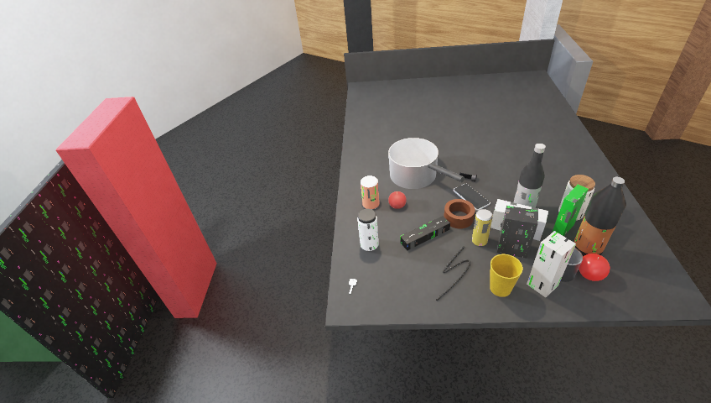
### distance from camera to the can at (370, 192) in meters?
1.52 m.

### What's the distance between the cup at (505, 269) and the can at (370, 192) in meters?
0.54 m.

### please estimate depth for the pot at (416, 157)
Report lengths in meters.
1.78 m.

### Does the cup at (505, 269) appear deeper in the image than pixel (234, 216)? Reply YES or NO.
NO.

### What's the camera depth reading for pixel (507, 303) in meters?
1.24 m.

